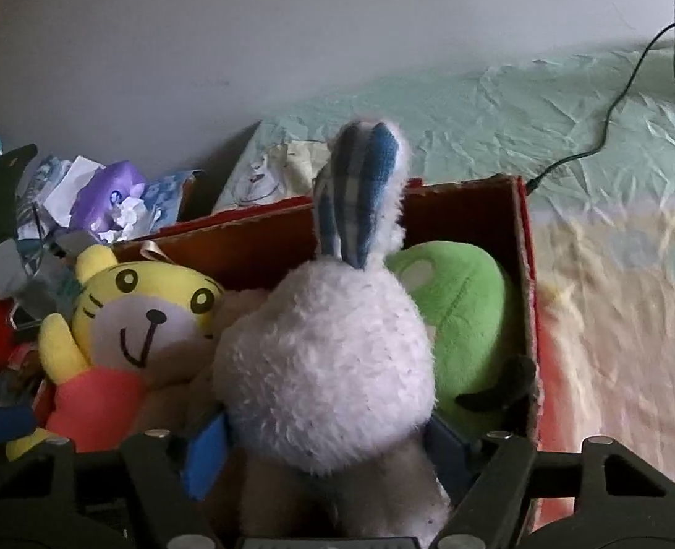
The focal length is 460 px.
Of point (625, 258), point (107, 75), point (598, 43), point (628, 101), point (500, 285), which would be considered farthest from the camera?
point (107, 75)

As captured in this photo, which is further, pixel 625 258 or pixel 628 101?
pixel 628 101

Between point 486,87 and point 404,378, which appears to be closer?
point 404,378

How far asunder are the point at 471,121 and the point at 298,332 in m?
0.423

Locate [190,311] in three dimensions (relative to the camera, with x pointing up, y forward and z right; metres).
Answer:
(-0.022, 0.276, -0.091)

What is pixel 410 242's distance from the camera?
256mm

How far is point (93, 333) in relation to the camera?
0.249 m

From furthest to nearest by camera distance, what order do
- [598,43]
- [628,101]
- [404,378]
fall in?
[598,43] → [628,101] → [404,378]

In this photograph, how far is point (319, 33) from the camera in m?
0.543

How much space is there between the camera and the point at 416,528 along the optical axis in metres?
0.112

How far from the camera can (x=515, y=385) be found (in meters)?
0.147

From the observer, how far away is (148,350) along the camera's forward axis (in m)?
0.250

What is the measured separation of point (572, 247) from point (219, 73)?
0.526m

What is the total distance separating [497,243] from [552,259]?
0.114 metres

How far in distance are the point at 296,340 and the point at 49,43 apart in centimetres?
75.7

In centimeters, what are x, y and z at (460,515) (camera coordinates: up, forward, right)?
(-3.7, 6.3, 1.9)

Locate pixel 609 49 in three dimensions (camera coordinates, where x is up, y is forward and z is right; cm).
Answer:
(29.2, 46.3, 34.6)

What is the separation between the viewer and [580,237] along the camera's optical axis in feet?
1.058

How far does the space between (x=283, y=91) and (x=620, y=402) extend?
56.8 cm

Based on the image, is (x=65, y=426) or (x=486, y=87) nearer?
(x=65, y=426)

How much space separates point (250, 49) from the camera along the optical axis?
57.3cm

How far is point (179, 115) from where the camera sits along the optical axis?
673 millimetres

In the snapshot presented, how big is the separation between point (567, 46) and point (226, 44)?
1.484 feet
